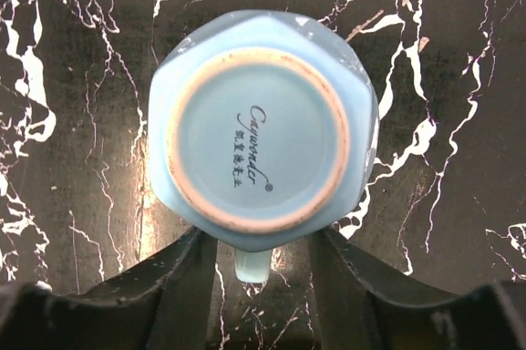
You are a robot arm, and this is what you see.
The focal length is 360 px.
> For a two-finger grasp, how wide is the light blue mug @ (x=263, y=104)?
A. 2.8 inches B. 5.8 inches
A
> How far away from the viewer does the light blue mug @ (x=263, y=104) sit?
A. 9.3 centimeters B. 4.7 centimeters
A
